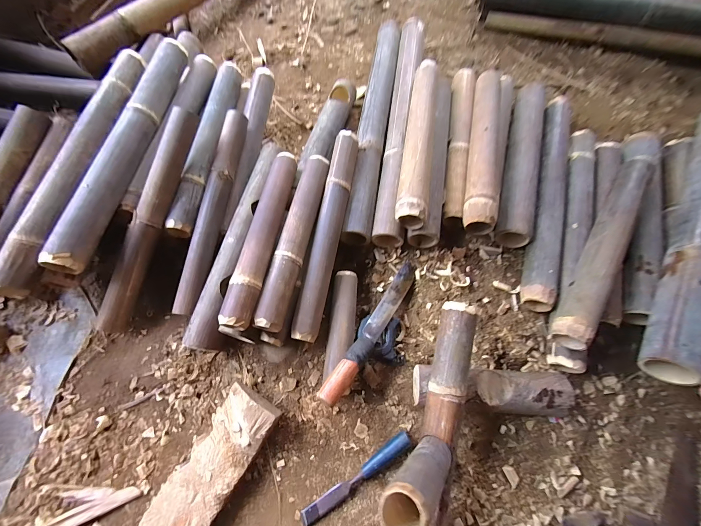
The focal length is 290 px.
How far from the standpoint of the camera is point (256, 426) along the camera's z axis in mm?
507

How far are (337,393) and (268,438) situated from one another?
0.592 ft

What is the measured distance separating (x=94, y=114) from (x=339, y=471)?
87.0 centimetres

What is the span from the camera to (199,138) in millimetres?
680

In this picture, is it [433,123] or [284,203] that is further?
[433,123]

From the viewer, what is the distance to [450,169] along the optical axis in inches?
27.56

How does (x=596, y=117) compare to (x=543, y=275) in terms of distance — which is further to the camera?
(x=596, y=117)

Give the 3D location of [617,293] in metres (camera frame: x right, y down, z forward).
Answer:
(0.519, 0.059, 0.571)

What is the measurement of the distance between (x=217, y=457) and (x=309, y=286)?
0.334 meters

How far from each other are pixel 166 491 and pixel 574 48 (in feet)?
4.942

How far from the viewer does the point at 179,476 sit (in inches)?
19.79

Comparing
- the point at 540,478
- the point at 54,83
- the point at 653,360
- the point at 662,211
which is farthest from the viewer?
the point at 54,83

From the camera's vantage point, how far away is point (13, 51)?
3.089 feet

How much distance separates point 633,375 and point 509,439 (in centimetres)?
29.5

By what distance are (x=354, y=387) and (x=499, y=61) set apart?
1.011 m

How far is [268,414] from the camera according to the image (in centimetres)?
51.8

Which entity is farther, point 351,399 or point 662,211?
point 662,211

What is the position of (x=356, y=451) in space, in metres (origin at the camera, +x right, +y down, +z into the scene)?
(0.010, 0.349, 0.544)

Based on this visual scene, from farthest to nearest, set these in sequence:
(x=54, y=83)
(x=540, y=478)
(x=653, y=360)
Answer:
(x=54, y=83) → (x=540, y=478) → (x=653, y=360)

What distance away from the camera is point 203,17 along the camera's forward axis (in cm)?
100.8

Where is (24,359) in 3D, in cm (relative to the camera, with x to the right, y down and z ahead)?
(-67.3, 19.9, 60.8)

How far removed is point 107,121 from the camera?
634 millimetres

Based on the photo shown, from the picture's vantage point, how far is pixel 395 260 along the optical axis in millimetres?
678
